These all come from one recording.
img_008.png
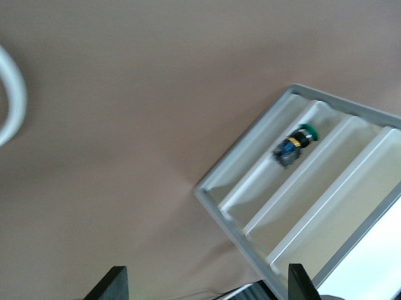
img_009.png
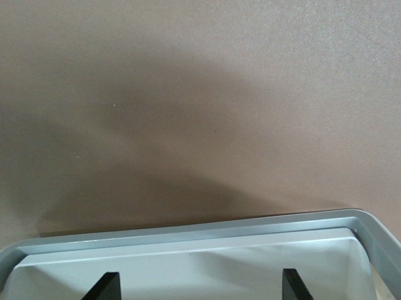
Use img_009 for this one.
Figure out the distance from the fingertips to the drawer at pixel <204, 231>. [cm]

3.6 centimetres

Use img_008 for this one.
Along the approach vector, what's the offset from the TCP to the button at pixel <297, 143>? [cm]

28.9 centimetres

